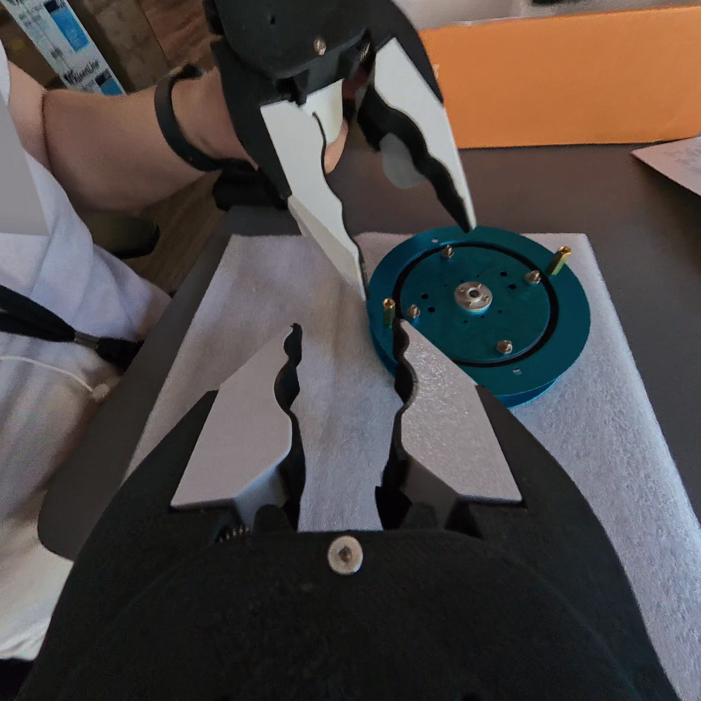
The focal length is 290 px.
what depth is the standoff at (389,309) at
a. 156 millimeters
b. 298 millimeters
c. 569 millimeters
d. 1087 millimeters

a. 156 millimeters

Give me the depth of the disc at (493,322).
a. 160 millimeters
b. 339 millimeters
c. 1519 millimeters
d. 718 millimeters

a. 160 millimeters

Is the orange box at (569,76) or the foam at (606,455) the nearer one?
a. the foam
b. the orange box

a. the foam

